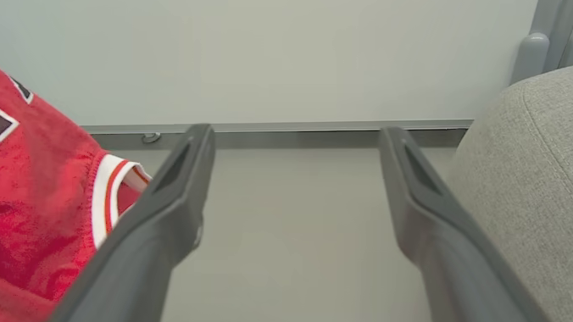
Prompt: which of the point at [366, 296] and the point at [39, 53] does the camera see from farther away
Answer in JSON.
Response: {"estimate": "point at [39, 53]"}

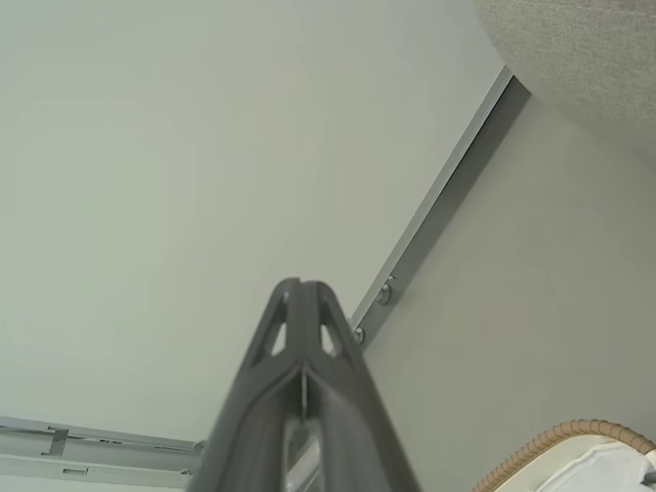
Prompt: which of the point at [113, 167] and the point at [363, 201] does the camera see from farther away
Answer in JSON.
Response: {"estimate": "point at [363, 201]"}

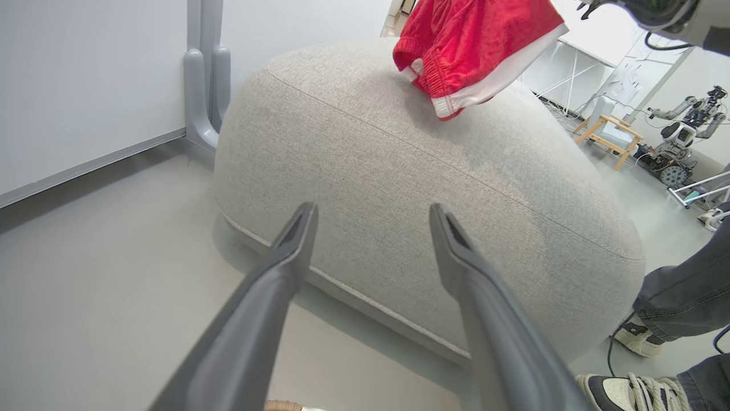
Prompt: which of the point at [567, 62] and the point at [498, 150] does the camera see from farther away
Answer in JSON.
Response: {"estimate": "point at [567, 62]"}

